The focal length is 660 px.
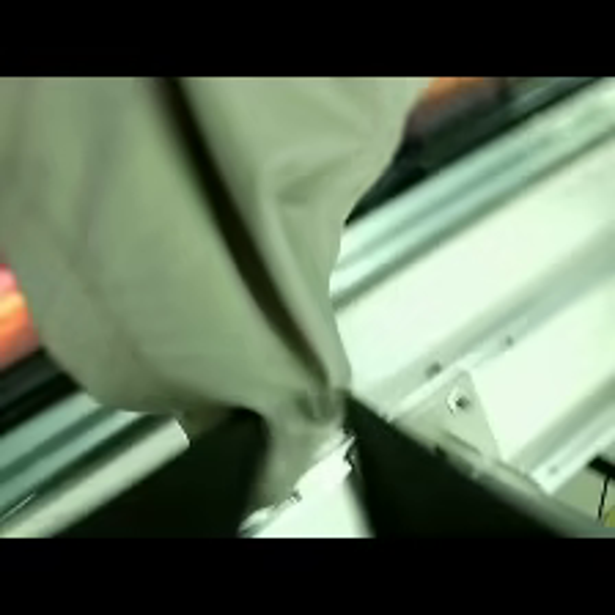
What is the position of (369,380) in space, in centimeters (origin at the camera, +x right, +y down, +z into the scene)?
(5.3, 4.0, 42.2)

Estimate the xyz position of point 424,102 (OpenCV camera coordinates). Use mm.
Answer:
(83, -130, 397)

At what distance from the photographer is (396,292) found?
41.7 cm

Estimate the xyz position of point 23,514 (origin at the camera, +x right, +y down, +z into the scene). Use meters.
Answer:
(-0.137, 0.102, 0.343)

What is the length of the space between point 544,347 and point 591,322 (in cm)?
4.9

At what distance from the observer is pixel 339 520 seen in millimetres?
436

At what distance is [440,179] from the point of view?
42.0cm

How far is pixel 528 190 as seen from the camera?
0.448 meters

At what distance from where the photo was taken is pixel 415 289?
423 millimetres

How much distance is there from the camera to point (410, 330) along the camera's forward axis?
1.402ft

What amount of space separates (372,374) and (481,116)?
0.587 feet

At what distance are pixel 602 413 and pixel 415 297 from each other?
0.733 ft

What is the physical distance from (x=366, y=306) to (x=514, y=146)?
0.150m

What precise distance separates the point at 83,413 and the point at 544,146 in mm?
343

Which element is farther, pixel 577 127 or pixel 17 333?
pixel 577 127

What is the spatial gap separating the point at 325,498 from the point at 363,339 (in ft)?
0.351

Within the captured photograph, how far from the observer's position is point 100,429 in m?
0.351

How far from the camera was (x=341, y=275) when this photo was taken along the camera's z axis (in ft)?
1.323

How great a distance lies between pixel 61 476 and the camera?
347 mm

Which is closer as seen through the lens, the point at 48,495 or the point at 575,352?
the point at 48,495
